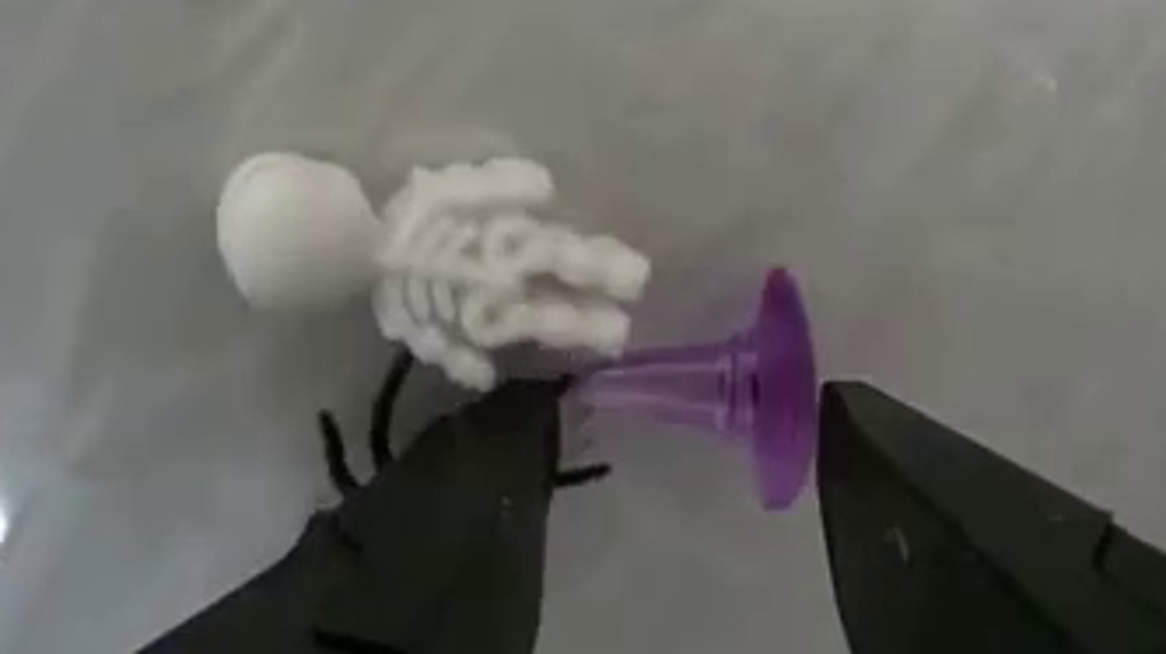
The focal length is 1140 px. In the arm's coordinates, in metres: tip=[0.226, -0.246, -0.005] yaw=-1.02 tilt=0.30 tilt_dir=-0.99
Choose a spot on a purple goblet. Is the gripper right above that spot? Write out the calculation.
Purple goblet: pixel (716, 386)
Going straight down, the gripper lands at: (682, 428)
Offset right in the picture ≈ 0.001 m
Offset up in the picture ≈ 0.006 m
Picture right, in the arm's axes = (cos(yaw), sin(yaw)) = (cos(-1.02), sin(-1.02)) = (0.523, -0.852)
Picture up, in the arm's axes = (-sin(yaw), cos(yaw)) = (0.852, 0.523)
Move = offset right × picture right + offset up × picture up = 0.001 × (0.523, -0.852) + 0.006 × (0.852, 0.523) = (0.006, 0.002) m
Target = tip + move = (0.226, -0.246) + (0.006, 0.002) = (0.232, -0.244) m
Length of the move = √(0.006² + 0.002²) = 0.006 m
Lined up (within 0.02 m)? 0.006 < 0.02, so yes
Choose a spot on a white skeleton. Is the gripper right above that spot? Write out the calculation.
White skeleton: pixel (435, 257)
Going straight down, the gripper lands at: (682, 428)
Offset right in the picture ≈ -0.024 m
Offset up in the picture ≈ 0.023 m
Picture right, in the arm's axes = (cos(yaw), sin(yaw)) = (cos(-1.02), sin(-1.02)) = (0.523, -0.852)
Picture up, in the arm's axes = (-sin(yaw), cos(yaw)) = (0.852, 0.523)
Move = offset right × picture right + offset up × picture up = -0.024 × (0.523, -0.852) + 0.023 × (0.852, 0.523) = (0.007, 0.032) m
Target = tip + move = (0.226, -0.246) + (0.007, 0.032) = (0.233, -0.214) m
Length of the move = √(0.007² + 0.032²) = 0.033 m
Lined up (within 0.02 m)? 0.033 ≥ 0.02, so no
